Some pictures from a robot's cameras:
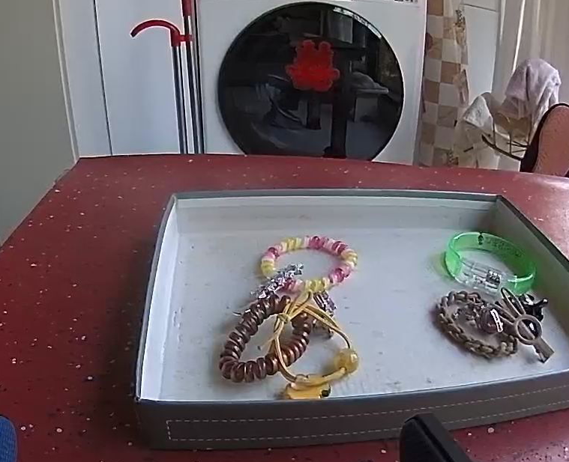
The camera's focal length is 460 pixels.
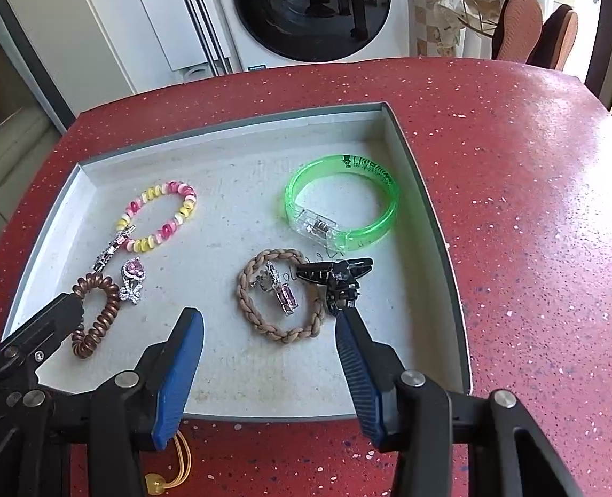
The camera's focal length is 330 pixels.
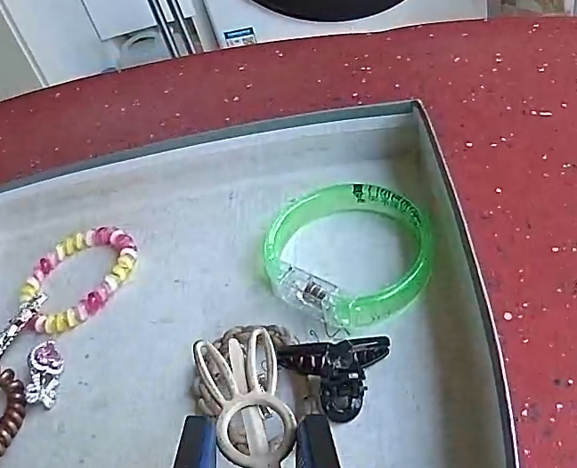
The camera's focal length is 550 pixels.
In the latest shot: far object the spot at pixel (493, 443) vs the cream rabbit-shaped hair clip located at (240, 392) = spot at pixel (493, 443)
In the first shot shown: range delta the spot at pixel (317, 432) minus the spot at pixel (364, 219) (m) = -0.188
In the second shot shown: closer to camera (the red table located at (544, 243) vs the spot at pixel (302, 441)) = spot at pixel (302, 441)
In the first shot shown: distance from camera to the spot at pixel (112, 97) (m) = 1.167
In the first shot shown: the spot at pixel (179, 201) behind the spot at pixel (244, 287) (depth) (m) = 0.049
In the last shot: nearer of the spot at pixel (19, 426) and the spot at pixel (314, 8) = spot at pixel (19, 426)
